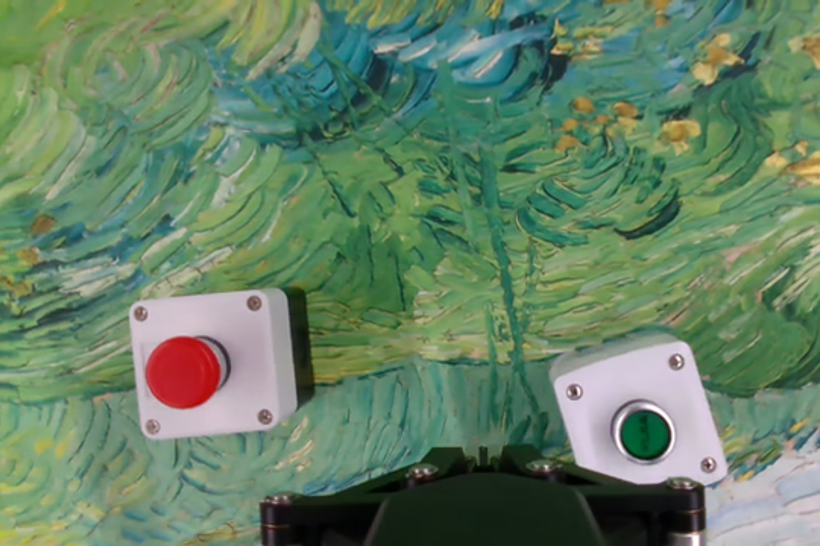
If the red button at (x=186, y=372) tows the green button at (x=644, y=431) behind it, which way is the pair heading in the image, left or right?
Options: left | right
left
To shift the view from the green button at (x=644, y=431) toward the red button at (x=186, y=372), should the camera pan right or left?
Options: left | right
left
